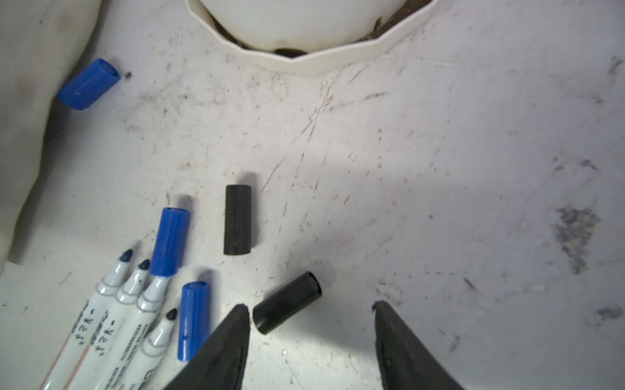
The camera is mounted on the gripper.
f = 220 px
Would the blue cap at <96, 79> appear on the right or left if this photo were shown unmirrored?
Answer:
left
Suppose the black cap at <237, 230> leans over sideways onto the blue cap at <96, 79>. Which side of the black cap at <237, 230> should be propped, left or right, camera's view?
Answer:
left
